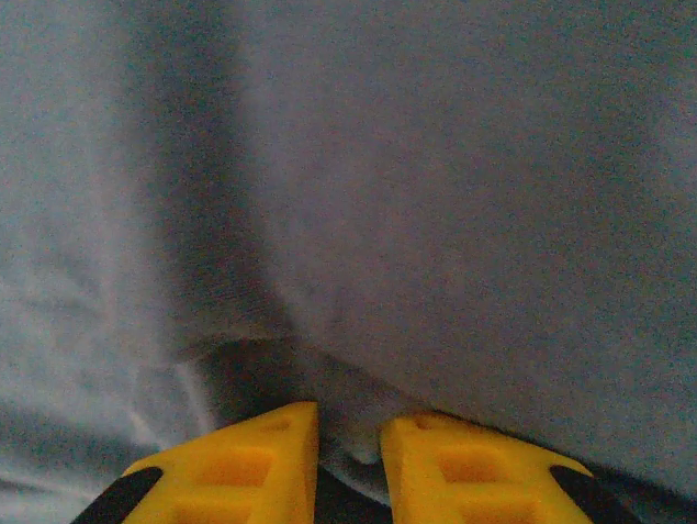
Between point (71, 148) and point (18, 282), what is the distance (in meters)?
0.039

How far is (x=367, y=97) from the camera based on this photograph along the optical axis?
62mm

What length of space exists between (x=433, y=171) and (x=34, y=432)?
128mm

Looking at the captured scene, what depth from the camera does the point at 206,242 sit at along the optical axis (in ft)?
0.251

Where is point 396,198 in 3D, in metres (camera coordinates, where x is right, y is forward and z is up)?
(0.007, 0.066, 0.010)

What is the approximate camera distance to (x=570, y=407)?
0.075 meters

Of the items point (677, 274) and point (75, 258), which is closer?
point (677, 274)

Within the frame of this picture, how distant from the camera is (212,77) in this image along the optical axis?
64 mm

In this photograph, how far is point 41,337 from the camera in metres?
0.100

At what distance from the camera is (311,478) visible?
8.1cm

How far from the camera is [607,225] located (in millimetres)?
62

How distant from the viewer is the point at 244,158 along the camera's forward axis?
69 millimetres

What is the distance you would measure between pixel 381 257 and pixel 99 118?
0.053 meters

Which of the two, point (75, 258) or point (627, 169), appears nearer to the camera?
point (627, 169)

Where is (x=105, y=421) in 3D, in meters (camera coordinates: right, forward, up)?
(-0.061, 0.107, -0.040)

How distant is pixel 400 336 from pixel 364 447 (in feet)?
0.094

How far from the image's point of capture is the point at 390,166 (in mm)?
65

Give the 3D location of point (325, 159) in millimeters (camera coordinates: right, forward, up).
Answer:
(-4, 66, 16)

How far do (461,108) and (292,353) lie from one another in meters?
0.053
